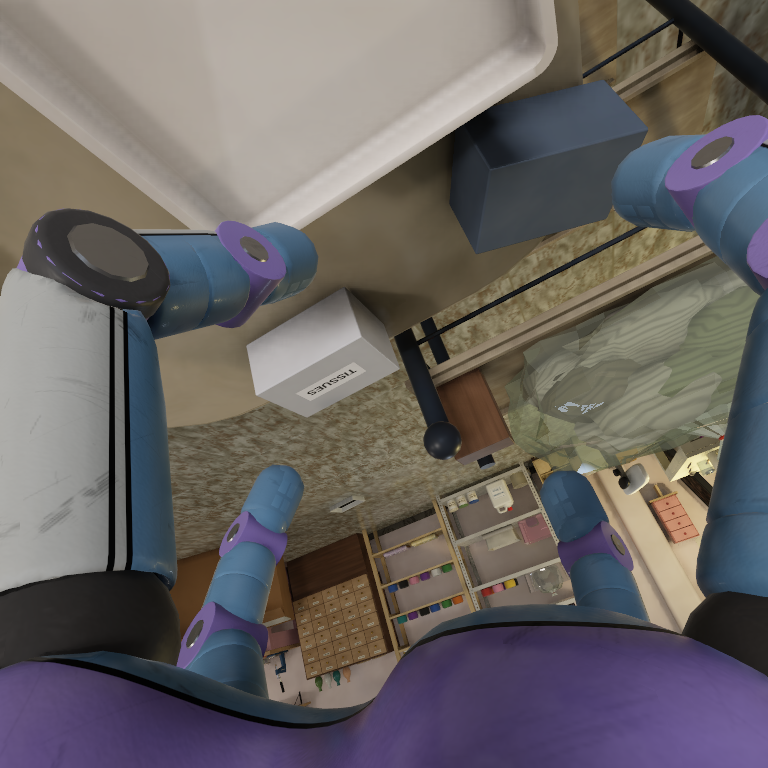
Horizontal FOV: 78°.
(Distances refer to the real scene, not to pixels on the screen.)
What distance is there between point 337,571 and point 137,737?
17.905ft

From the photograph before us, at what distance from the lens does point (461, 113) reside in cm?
27.1

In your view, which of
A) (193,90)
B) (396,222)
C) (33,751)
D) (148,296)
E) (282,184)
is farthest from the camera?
(396,222)

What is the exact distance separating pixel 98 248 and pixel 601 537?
0.179 m

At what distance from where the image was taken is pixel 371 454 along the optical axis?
315.0cm

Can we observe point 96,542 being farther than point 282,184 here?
No

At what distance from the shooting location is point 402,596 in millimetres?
5016

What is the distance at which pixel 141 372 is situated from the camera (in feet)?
0.235

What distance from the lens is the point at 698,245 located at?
64.4 cm

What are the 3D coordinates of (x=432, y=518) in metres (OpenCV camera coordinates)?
(0.533, 1.477, 5.154)

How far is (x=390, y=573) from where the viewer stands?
202.74 inches

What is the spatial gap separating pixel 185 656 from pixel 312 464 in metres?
2.895

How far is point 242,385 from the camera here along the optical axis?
623mm

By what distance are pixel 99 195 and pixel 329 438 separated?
7.909ft

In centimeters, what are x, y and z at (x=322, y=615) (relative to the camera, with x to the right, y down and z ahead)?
(-65.2, 245.3, 497.2)

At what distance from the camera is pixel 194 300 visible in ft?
0.320

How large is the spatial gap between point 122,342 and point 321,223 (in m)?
0.387

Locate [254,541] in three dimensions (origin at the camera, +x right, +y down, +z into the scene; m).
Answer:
(-0.051, 0.062, 0.185)

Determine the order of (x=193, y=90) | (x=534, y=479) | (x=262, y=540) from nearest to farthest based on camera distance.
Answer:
(x=262, y=540), (x=193, y=90), (x=534, y=479)

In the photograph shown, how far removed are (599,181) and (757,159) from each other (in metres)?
0.345

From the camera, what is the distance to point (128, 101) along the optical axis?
9.22 inches

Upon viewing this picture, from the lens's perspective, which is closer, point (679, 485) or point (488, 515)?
point (679, 485)

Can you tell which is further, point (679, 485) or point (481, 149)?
point (679, 485)
